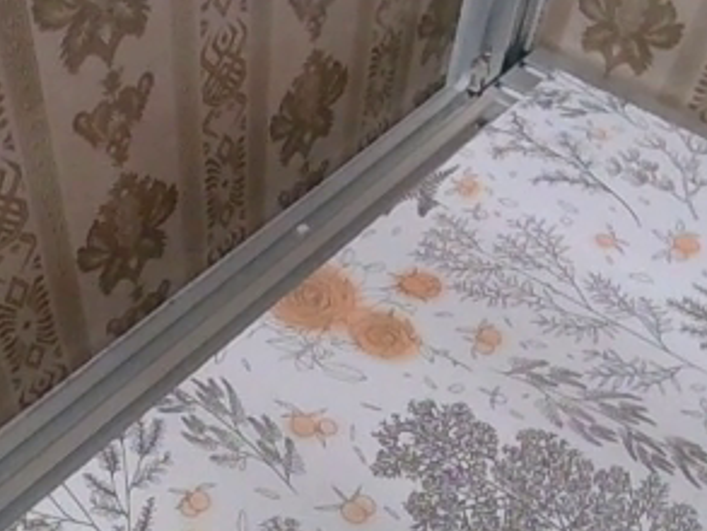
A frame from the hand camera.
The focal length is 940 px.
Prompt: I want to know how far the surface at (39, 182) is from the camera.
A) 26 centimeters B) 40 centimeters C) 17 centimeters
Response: B

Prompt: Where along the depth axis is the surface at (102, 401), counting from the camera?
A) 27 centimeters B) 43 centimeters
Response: B

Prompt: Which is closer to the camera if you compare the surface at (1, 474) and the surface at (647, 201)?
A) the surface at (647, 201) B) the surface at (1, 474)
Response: B

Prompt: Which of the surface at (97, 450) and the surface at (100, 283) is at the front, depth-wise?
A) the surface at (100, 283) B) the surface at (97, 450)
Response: B

